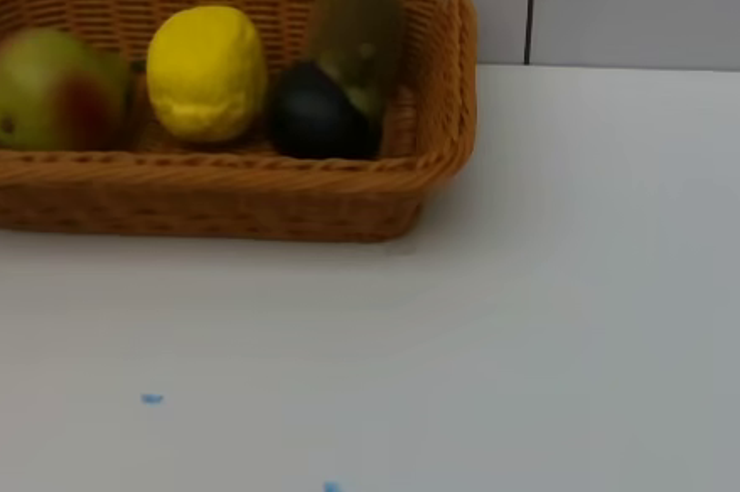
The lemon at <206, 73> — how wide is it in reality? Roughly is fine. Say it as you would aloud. six centimetres
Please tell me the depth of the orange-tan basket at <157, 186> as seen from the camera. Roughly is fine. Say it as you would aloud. forty-nine centimetres
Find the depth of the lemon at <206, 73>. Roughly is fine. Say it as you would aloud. fifty-four centimetres
